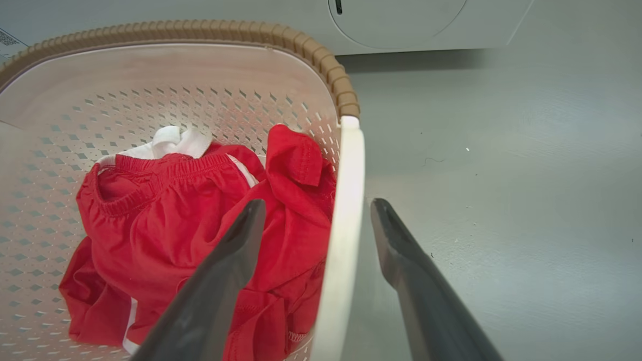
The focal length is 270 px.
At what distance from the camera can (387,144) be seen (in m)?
0.263

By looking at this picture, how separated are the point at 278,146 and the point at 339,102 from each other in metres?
0.085

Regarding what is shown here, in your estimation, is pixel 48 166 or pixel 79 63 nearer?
pixel 79 63

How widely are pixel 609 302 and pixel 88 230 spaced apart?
0.445m

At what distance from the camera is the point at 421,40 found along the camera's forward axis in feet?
0.803

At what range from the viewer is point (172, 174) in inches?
8.56

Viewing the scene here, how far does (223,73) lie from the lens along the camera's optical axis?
0.597ft

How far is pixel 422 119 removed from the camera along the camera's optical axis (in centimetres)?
26.3

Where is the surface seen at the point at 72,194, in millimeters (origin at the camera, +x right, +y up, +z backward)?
(-240, -13, -255)

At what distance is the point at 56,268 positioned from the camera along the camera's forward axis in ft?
0.777

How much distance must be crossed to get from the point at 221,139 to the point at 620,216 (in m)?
0.346

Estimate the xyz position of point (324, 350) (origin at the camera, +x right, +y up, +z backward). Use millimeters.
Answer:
(1, -54, -79)

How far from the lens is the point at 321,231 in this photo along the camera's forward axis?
19.9cm

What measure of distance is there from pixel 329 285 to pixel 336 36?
0.769ft

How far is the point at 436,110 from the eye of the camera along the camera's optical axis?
0.263 metres

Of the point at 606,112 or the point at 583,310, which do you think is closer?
the point at 583,310

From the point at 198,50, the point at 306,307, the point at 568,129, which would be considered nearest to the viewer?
the point at 198,50

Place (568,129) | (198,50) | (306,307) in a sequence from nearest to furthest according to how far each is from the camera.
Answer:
(198,50) < (306,307) < (568,129)

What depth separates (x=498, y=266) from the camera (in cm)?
20.9

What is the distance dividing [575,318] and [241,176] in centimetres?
28.5

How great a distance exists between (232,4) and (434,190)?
9.27 inches

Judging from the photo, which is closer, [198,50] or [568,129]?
[198,50]

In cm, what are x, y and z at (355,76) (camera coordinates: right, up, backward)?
(3.8, 11.1, -29.4)
